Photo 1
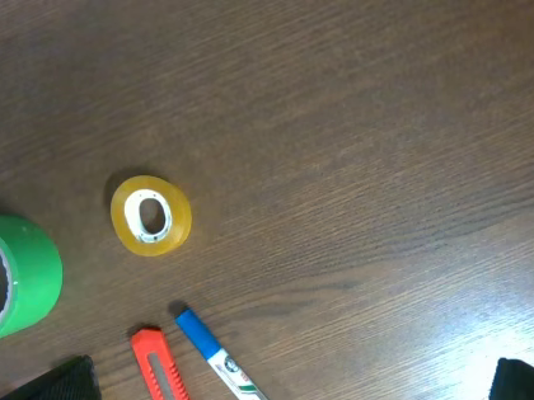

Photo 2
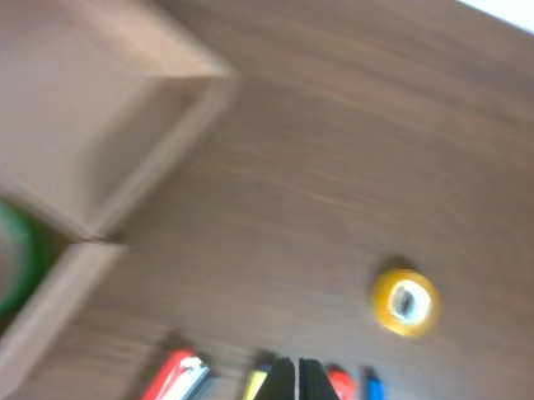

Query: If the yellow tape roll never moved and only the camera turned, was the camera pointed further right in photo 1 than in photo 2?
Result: yes
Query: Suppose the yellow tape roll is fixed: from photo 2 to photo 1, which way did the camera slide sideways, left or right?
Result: right
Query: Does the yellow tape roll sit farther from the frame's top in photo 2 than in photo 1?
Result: yes
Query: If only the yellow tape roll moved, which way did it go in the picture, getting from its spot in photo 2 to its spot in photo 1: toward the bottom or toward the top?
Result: toward the top
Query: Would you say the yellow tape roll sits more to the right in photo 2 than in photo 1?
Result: yes
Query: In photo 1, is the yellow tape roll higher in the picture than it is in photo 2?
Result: yes
